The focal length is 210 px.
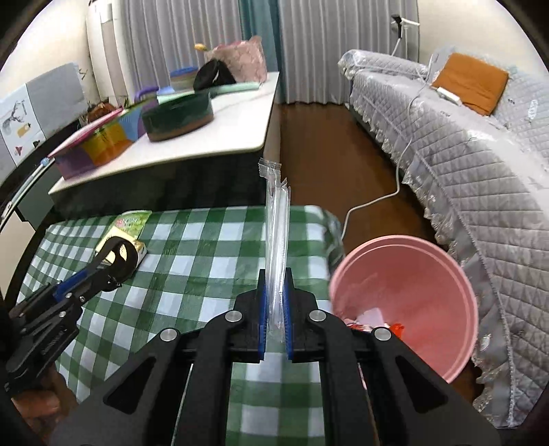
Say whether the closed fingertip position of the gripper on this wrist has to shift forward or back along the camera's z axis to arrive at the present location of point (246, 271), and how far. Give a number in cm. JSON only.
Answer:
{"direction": "forward", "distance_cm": 11.7}

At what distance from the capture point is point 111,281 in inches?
6.02

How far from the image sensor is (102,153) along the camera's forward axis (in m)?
0.289

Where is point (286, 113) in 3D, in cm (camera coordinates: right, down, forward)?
(10.3, -95.6, 163.1)

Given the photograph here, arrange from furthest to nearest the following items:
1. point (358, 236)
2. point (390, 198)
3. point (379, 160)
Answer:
point (379, 160) > point (390, 198) > point (358, 236)

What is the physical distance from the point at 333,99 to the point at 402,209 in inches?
62.66

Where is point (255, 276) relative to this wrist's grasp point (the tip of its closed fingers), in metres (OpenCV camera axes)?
(-0.023, 0.023, 0.111)

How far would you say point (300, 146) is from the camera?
45.52 inches

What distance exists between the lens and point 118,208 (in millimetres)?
337

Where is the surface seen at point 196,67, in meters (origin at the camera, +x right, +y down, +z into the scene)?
(-0.311, -0.627, 0.622)

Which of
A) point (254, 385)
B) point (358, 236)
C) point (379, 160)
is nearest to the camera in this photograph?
point (254, 385)

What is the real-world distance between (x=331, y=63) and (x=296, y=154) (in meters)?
1.267

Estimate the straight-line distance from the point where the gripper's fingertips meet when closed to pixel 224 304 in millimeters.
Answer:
117

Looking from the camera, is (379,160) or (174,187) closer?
(174,187)

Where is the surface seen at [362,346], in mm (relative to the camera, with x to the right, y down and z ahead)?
(32, 44, 63)

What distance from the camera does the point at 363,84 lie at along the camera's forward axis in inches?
39.59

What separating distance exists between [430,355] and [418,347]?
54 mm

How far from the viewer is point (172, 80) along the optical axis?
1.980 ft

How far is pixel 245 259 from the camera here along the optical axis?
25.8 cm

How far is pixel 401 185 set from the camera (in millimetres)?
835

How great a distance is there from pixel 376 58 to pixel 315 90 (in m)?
0.792

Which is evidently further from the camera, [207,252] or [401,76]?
[401,76]

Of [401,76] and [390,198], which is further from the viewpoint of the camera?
[401,76]

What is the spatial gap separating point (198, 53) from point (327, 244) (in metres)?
2.153

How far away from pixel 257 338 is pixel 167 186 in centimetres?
30.2

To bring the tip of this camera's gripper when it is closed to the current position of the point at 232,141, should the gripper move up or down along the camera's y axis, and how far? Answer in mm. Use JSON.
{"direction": "up", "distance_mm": 153}

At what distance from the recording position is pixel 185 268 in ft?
0.837
